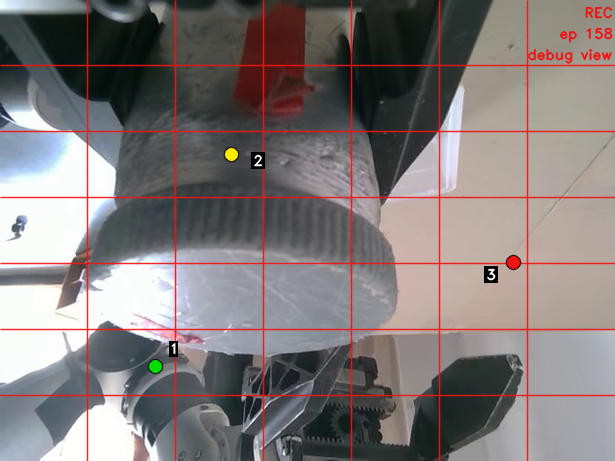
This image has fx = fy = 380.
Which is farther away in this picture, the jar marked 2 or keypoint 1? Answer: Keypoint 1
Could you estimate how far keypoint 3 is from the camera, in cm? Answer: Around 44.4 cm
